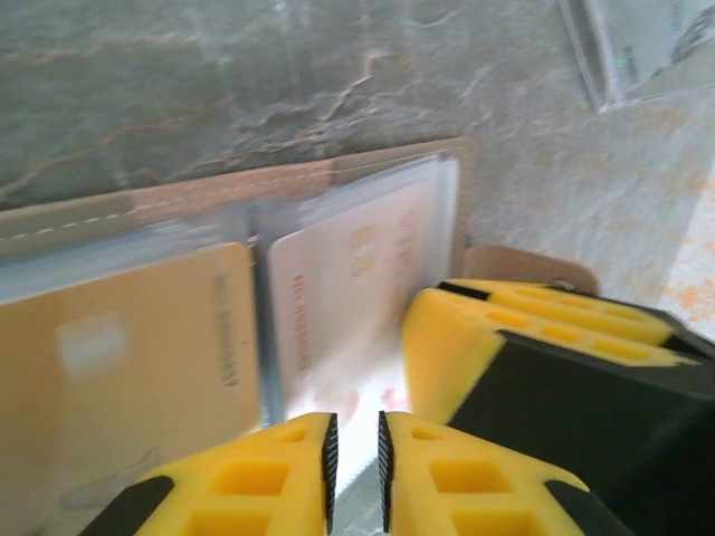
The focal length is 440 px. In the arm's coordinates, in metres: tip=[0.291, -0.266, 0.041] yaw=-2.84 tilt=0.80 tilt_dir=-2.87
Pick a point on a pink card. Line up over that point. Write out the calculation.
Pink card: at (346, 302)
Going straight down, the gripper lands at: (306, 393)
Error right in the image ~ 0.016 m
Error up in the image ~ 0.017 m
Image right, in the arm's axes = (cos(yaw), sin(yaw)) = (cos(-2.84), sin(-2.84)) = (-0.955, -0.297)
Image up, in the arm's axes = (-sin(yaw), cos(yaw)) = (0.297, -0.955)
Move = error right * image right + error up * image up = 0.016 * (-0.955, -0.297) + 0.017 * (0.297, -0.955) = (-0.010, -0.021) m
Goal = tip + move = (0.291, -0.266) + (-0.010, -0.021) = (0.281, -0.287) m
Length of the move = sqrt((-0.010)**2 + (-0.021)**2) = 0.023 m
Lined up already (within 0.02 m)? 0.023 >= 0.02, so no
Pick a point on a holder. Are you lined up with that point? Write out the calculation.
Holder: at (223, 199)
Going straight down, the gripper lands at: (306, 393)
Error right in the image ~ -0.007 m
Error up in the image ~ 0.047 m
Image right, in the arm's axes = (cos(yaw), sin(yaw)) = (cos(-2.84), sin(-2.84)) = (-0.955, -0.297)
Image up, in the arm's axes = (-sin(yaw), cos(yaw)) = (0.297, -0.955)
Move = error right * image right + error up * image up = -0.007 * (-0.955, -0.297) + 0.047 * (0.297, -0.955) = (0.021, -0.043) m
Goal = tip + move = (0.291, -0.266) + (0.021, -0.043) = (0.312, -0.309) m
Length of the move = sqrt(0.021**2 + (-0.043)**2) = 0.048 m
Lined up (within 0.02 m)? 0.048 >= 0.02, so no
